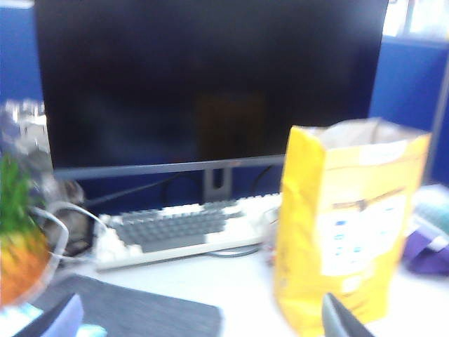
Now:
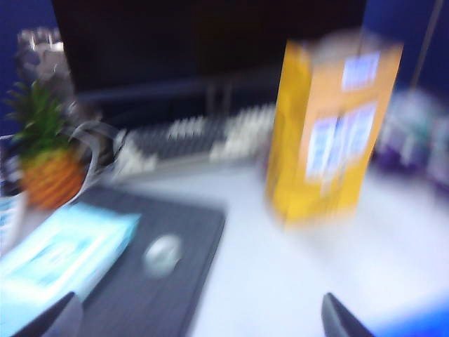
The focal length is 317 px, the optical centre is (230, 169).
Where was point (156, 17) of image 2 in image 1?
[152, 95]
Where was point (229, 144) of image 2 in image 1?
[230, 231]
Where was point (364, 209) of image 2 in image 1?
[401, 319]
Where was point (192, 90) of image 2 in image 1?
[189, 170]
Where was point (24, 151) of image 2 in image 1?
out of view
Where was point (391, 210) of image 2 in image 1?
[435, 319]
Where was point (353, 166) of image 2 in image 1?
[382, 262]
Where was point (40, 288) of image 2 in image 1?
out of view
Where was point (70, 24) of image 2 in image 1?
[56, 101]
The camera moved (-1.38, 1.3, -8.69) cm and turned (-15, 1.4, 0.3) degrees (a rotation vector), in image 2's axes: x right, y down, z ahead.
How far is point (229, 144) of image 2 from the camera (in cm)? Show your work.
Same point in image 1: (230, 231)
Lens distortion: small
With the camera's turn undone = (230, 231) rotated by (15, -1.4, -0.3) degrees = (222, 147)
Disparity in x = 222 - 229 = -7 px, too small to triangulate
Depth ≈ 75.0 cm
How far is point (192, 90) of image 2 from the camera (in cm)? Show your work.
Same point in image 1: (189, 170)
Lens distortion: small
With the camera's turn undone = (189, 170) rotated by (15, -1.4, -0.3) degrees = (179, 85)
Disparity in x = 179 - 192 = -13 px
Pixels from centre = 179 - 230 = -51 px
Depth = (focal length · move right - pixels from centre · move ahead) / disparity = (317 · (-1.38) - (-51) · (-8.69)) / (-13) = (-437.46 - 443.19) / (-13) = -880.65 / (-13) = 67.7 cm
